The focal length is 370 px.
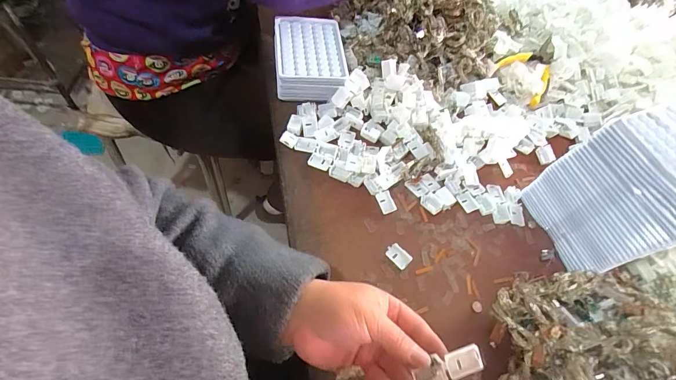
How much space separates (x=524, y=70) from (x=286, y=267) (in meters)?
0.500

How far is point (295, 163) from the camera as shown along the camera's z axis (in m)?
0.462

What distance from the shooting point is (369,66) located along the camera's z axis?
1.868 ft

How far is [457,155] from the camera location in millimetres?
487

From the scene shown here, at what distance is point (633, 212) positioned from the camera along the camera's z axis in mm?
375

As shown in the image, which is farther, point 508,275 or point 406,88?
point 406,88

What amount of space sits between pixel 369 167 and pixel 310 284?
20.2cm

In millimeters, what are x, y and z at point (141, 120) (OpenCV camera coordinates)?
(-383, -135, 714)

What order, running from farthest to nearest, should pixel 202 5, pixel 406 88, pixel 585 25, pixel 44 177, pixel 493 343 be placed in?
pixel 585 25
pixel 202 5
pixel 406 88
pixel 493 343
pixel 44 177

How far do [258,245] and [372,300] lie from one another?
0.360ft

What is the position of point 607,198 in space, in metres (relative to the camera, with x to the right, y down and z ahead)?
(0.290, 0.010, 0.393)

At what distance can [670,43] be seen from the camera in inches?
25.14

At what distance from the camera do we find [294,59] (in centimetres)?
64.4

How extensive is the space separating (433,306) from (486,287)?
72mm

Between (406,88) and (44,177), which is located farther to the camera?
(406,88)

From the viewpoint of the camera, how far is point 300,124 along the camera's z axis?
1.597ft

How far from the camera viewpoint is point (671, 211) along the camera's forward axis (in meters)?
0.347

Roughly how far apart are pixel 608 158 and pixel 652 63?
1.311ft

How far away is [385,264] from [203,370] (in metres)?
0.238

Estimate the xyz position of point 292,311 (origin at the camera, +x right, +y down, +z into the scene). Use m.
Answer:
(-0.036, 0.096, 0.290)

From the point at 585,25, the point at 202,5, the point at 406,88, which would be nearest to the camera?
the point at 406,88

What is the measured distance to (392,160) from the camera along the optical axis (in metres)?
0.492

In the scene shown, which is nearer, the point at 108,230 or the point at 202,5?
the point at 108,230
